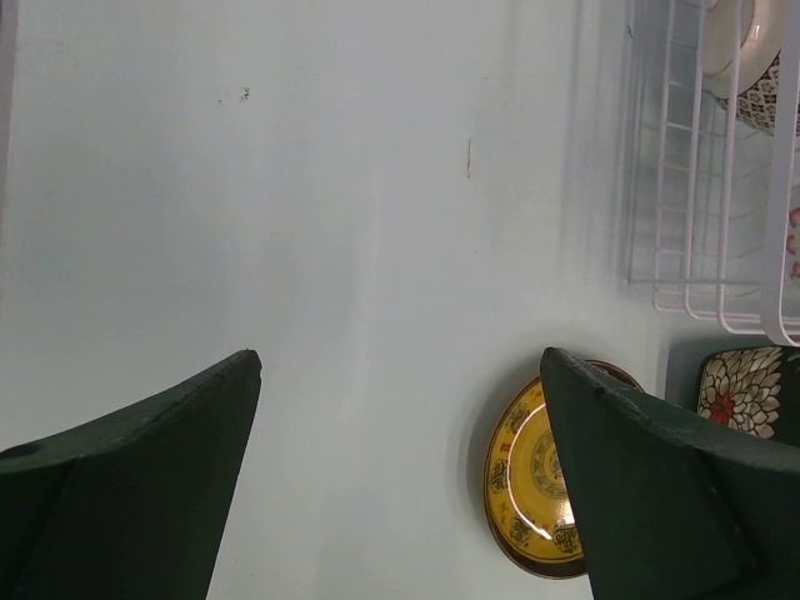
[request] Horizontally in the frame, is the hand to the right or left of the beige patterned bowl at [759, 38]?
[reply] left
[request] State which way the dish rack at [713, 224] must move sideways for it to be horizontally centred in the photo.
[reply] left
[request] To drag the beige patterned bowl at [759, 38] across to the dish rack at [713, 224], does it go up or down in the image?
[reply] down
